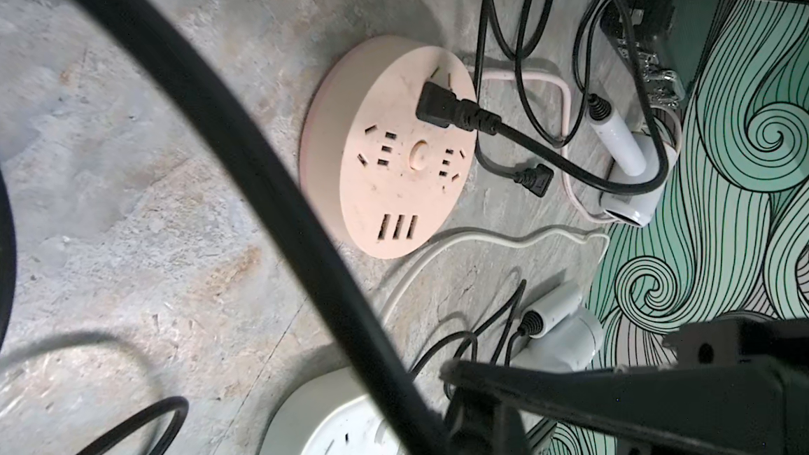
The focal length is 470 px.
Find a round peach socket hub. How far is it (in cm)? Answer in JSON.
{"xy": [385, 166], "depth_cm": 22.9}
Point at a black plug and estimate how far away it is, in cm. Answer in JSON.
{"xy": [535, 178], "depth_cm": 42.9}
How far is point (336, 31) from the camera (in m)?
0.22
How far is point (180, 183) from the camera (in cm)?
17.9
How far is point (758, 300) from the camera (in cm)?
72.7
